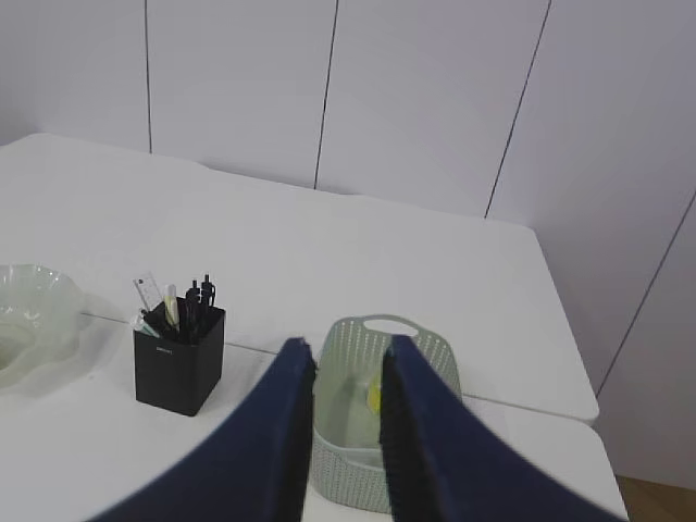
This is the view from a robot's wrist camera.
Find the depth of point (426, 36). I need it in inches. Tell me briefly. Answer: Estimated at 41.2 inches.
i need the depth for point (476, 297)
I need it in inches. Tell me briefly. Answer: I'd estimate 35.7 inches.
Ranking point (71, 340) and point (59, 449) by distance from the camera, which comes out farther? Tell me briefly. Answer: Point (71, 340) is deeper.
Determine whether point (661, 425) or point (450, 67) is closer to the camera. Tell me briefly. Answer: Point (450, 67) is nearer the lens.
